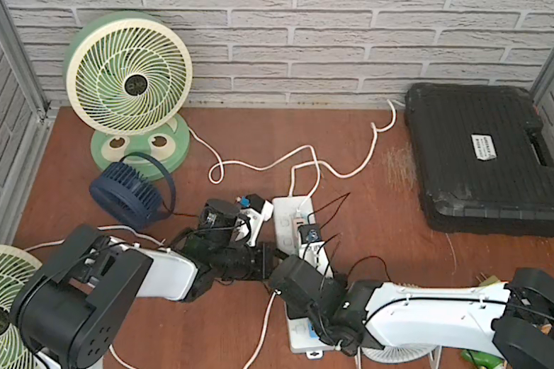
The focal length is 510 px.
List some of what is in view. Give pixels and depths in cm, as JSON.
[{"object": "black tool case", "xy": [485, 163], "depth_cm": 104.3}, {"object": "navy blue small fan", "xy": [125, 196], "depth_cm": 92.3}]
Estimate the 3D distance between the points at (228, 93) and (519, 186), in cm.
66.3
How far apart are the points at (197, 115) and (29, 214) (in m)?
0.425
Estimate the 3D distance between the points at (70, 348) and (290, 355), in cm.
46.4
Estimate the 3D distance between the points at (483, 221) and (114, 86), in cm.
72.7
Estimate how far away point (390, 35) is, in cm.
111.5
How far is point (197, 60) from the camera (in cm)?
116.3
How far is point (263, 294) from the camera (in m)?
0.932
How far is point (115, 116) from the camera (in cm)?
96.1
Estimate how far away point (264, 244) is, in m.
0.844
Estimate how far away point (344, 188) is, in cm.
108.0
